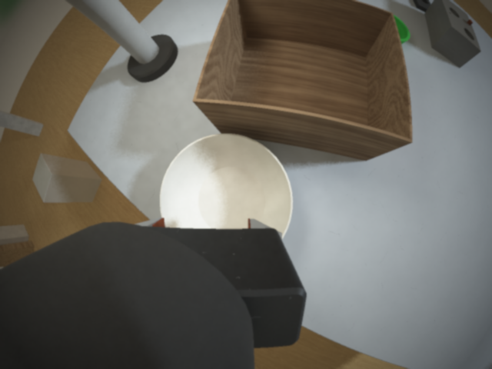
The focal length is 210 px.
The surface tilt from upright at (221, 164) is 49 degrees.
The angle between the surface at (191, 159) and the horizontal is 65 degrees.
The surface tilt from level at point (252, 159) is 51 degrees.
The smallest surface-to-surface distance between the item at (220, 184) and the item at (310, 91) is 1.0 cm.
